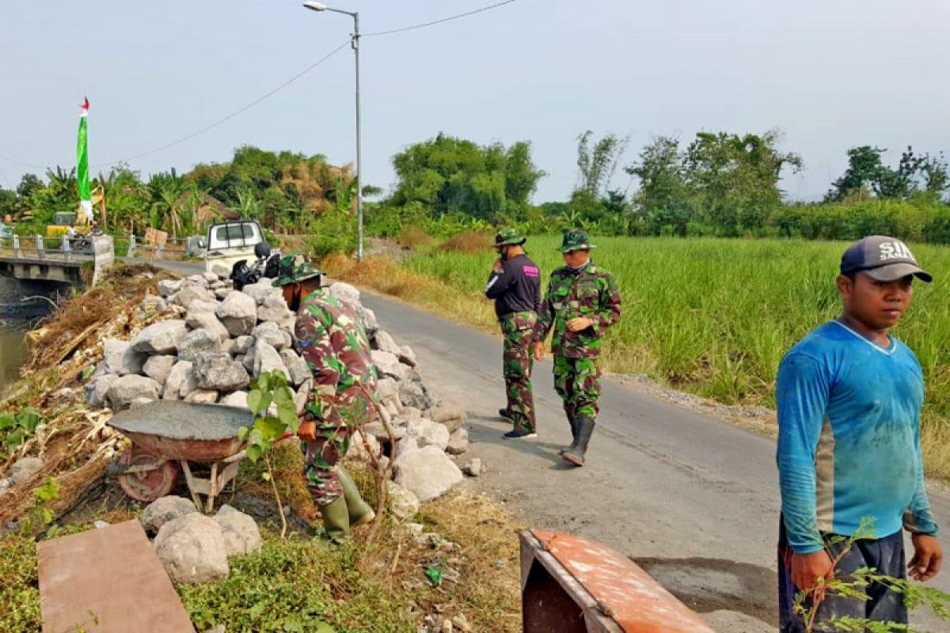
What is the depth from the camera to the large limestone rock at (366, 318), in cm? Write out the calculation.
Edges: (361, 305), (372, 335)
Actual size across the line of sight ≈ 40.1 cm
Apparent size = √((372 − 361)² + (335 − 305)²) = 32 px
Focal length ≈ 730 px
Distance = focal length × actual size ÷ apparent size = 730 × 40.1 ÷ 32 = 914.8 cm
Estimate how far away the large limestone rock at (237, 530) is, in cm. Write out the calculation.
Edges: (228, 504), (248, 553)
Actual size across the line of sight ≈ 30.0 cm
Apparent size = √((248 − 228)² + (553 − 504)²) = 53 px
Distance = focal length × actual size ÷ apparent size = 730 × 30.0 ÷ 53 = 413.2 cm
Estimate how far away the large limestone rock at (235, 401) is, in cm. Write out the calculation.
Edges: (219, 400), (248, 405)
Actual size across the line of sight ≈ 24.3 cm
Apparent size = √((248 − 219)² + (405 − 400)²) = 29 px
Distance = focal length × actual size ÷ apparent size = 730 × 24.3 ÷ 29 = 611.7 cm
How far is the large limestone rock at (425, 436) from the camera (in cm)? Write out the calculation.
Edges: (406, 428), (449, 437)
Actual size across the line of sight ≈ 37.9 cm
Apparent size = √((449 − 406)² + (437 − 428)²) = 44 px
Distance = focal length × actual size ÷ apparent size = 730 × 37.9 ÷ 44 = 628.8 cm
